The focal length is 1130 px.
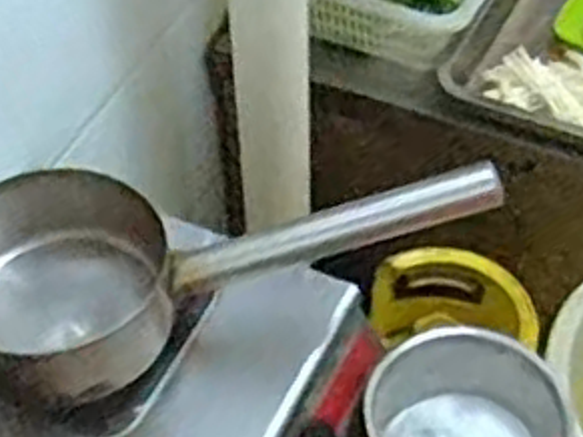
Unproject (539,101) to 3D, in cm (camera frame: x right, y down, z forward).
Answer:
(24.9, -11.8, 115.9)

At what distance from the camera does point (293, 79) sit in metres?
1.118

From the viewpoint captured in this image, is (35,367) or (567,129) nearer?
(35,367)

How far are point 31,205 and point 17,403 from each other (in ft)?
0.514

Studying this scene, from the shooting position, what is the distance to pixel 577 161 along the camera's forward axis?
3.728 feet

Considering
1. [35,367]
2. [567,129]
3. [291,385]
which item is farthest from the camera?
[567,129]

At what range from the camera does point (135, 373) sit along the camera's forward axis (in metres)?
0.823

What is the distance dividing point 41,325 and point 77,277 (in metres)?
0.046

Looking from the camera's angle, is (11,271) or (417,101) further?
(417,101)

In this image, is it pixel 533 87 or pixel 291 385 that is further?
pixel 533 87

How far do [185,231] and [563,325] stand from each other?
38.6 centimetres

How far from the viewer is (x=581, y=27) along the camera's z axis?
1.220m

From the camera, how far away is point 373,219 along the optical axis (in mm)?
787

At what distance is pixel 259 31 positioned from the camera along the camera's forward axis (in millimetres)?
1063

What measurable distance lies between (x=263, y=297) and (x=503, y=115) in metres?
0.381

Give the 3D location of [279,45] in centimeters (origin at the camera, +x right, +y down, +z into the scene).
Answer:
(-1.2, -16.6, 108.1)

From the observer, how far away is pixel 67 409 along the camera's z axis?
798 mm

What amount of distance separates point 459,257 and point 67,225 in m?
0.474

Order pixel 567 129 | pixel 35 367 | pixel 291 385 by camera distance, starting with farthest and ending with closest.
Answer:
pixel 567 129 → pixel 291 385 → pixel 35 367

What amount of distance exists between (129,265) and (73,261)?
0.150ft

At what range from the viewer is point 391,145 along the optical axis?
3.986 ft

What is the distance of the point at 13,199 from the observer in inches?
33.10

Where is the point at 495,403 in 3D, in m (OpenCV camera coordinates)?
(0.164, 0.149, 0.928)
